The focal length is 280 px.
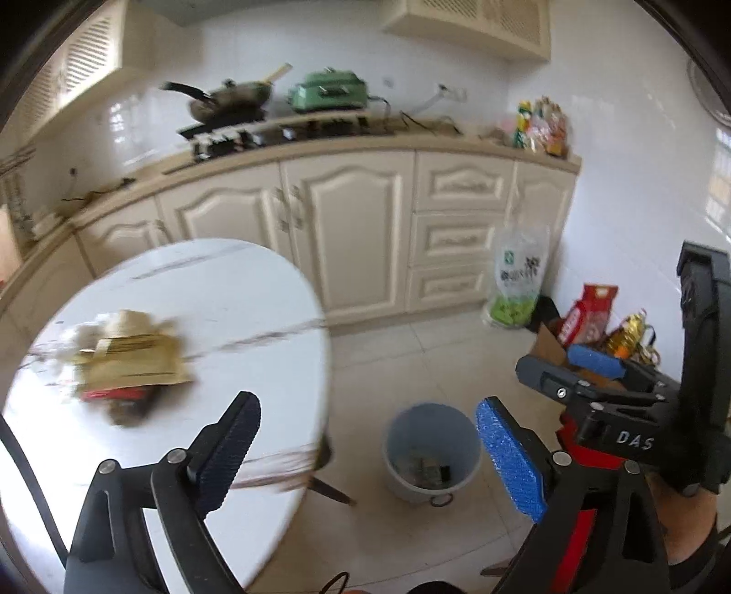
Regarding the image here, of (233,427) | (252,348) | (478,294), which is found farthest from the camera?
(478,294)

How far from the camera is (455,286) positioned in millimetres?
1208

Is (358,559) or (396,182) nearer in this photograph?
(358,559)

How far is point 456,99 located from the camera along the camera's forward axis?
110.9cm

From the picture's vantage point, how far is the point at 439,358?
1168mm

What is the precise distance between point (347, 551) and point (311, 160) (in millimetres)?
1113

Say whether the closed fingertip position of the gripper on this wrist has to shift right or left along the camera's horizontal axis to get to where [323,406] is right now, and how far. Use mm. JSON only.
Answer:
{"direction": "left", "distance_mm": 31}

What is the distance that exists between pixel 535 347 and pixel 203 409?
4.259ft

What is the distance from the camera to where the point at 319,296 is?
1.055 metres

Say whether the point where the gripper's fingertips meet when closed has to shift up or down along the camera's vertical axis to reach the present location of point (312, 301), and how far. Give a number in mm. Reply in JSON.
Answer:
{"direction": "up", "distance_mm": 55}

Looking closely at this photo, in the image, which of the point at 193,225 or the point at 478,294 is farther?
the point at 478,294

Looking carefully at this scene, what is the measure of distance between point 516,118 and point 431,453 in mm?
1548

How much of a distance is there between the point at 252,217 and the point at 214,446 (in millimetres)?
839

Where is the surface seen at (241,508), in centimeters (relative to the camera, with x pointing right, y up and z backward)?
(-8.1, -12.2, -14.7)

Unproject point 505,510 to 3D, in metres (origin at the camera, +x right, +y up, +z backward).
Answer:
(0.445, -0.602, -0.694)

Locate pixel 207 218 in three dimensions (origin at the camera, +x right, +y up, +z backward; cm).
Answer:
(-47.4, 30.7, -73.5)

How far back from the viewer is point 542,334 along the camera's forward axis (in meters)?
1.082

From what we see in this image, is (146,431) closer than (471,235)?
Yes

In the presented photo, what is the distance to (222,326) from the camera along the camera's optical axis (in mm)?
278

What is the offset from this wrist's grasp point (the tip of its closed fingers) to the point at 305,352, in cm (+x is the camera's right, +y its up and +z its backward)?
(-5.2, 0.7, -11.8)

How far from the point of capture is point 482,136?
1045mm

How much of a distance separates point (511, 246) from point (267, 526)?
1.176 metres

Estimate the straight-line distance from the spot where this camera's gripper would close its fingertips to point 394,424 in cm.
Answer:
61.3

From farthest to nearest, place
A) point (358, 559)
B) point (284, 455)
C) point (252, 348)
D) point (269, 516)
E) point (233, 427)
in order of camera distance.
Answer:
point (358, 559) > point (252, 348) > point (284, 455) > point (269, 516) > point (233, 427)

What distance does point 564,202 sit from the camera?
1037mm

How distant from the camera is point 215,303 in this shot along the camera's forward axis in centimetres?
30.7

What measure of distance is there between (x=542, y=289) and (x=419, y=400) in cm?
98.1
